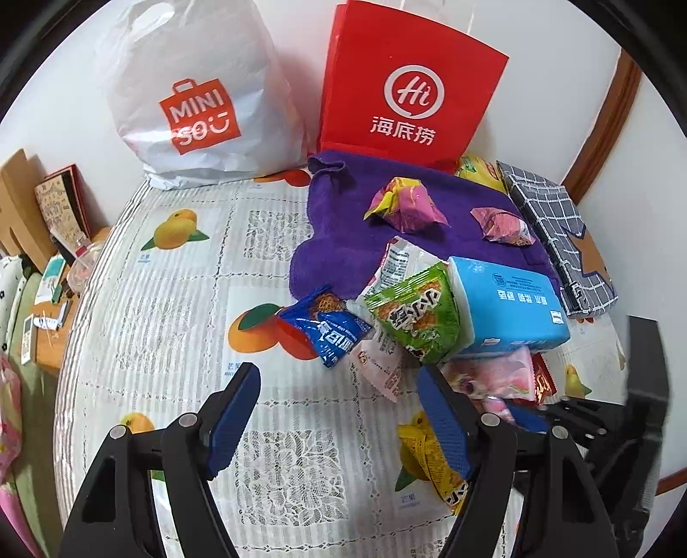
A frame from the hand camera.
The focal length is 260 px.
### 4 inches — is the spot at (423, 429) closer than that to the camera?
No

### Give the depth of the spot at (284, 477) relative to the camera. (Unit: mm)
155 millimetres

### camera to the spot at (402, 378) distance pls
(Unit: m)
0.214 metres

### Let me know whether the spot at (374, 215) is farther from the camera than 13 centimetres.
Yes

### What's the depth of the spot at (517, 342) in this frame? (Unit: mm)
196 millimetres

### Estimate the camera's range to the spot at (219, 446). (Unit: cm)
6.8 centimetres

